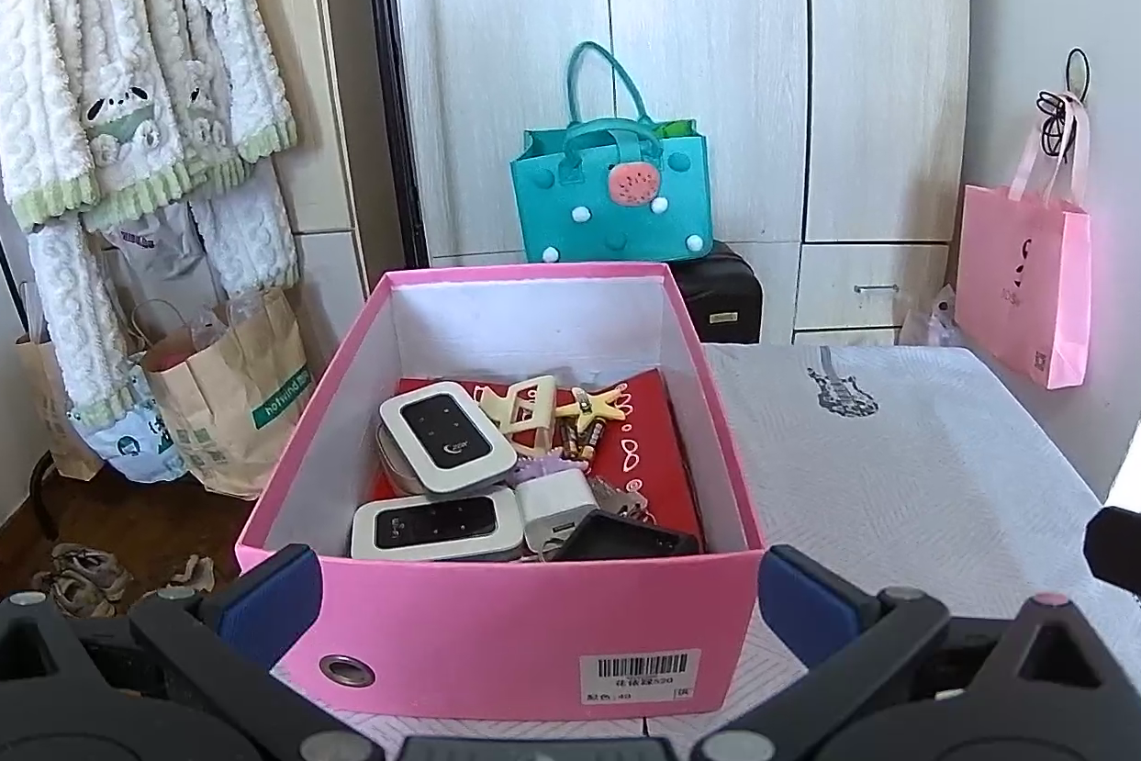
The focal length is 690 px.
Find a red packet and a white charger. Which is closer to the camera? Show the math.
Red packet: at (647, 441), depth ≈ 43.1 cm
White charger: at (555, 509), depth ≈ 36.8 cm
Compare the depths: 36.8 < 43.1
Closer to the camera: white charger
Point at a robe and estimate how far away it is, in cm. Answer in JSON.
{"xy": [128, 55], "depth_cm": 79.3}
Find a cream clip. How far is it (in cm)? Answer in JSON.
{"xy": [532, 399], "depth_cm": 47.7}
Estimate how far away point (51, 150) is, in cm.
70.6
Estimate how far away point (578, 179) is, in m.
0.982
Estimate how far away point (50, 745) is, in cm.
4.9
